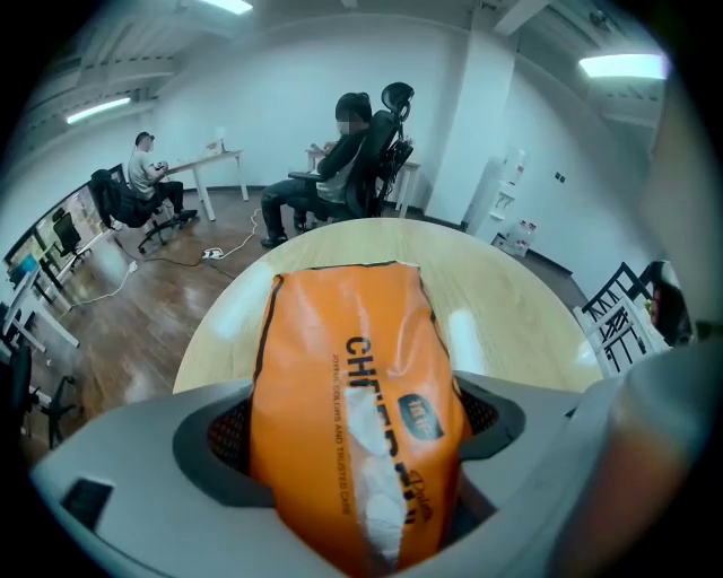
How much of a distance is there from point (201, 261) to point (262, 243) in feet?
1.925

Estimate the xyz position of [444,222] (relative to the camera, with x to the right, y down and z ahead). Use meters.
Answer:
(1.174, -0.901, 2.175)

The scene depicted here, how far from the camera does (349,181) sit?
0.878m

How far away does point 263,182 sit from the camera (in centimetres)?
236.0

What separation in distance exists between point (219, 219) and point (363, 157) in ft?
6.527

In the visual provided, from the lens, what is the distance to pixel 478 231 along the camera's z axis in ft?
6.328

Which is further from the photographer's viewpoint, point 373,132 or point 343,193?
point 343,193

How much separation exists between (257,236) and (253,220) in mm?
402

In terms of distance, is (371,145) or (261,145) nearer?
(371,145)

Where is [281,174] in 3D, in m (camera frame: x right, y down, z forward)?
(-1.220, -1.752, 2.234)

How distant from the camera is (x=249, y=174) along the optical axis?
2.262 metres

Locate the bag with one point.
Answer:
(349, 383)

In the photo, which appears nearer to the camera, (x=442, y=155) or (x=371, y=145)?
(x=371, y=145)

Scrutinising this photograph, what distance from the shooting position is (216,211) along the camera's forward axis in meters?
1.827

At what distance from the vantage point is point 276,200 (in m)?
1.031

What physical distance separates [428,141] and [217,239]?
8.598 ft

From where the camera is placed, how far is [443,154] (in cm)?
158.6

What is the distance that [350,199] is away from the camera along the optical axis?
932 millimetres
